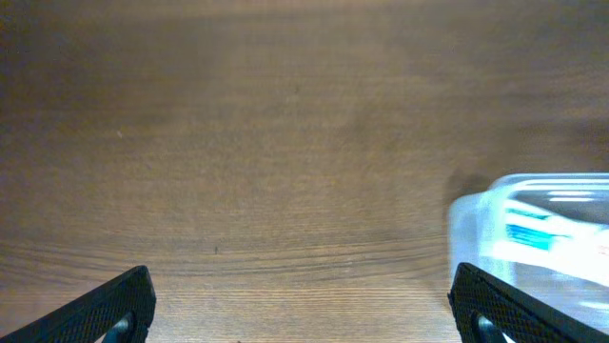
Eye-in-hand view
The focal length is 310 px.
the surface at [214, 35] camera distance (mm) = 324
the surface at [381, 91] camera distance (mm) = 305
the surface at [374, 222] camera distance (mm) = 289
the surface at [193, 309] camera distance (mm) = 287
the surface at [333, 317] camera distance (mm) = 279
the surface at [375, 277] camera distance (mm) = 282
